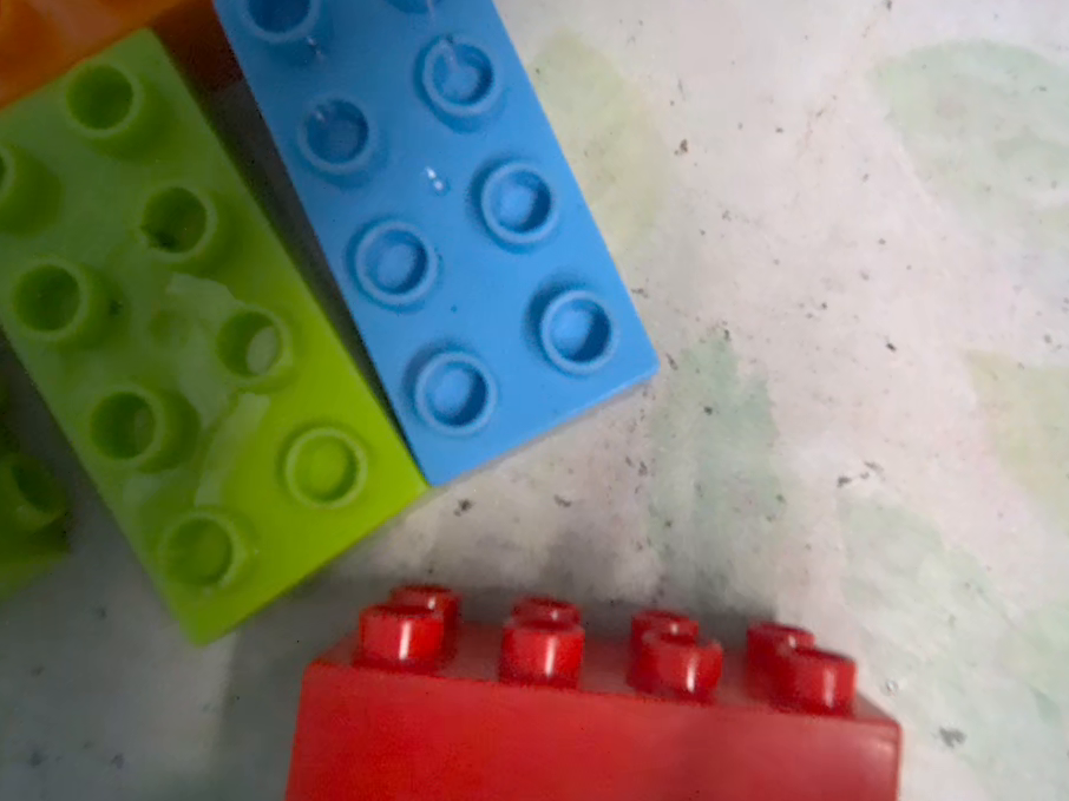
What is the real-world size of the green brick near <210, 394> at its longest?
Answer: The estimate for the length of the green brick near <210, 394> is 0.059 m.
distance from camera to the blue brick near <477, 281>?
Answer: The blue brick near <477, 281> is at a depth of 0.092 m.
